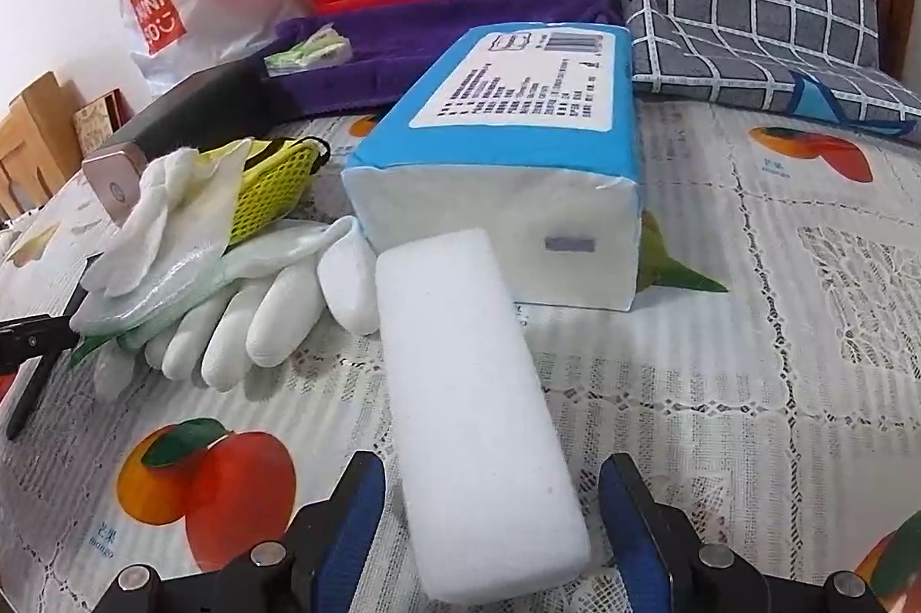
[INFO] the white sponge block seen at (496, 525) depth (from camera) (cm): 9
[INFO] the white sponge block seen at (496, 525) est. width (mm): 34
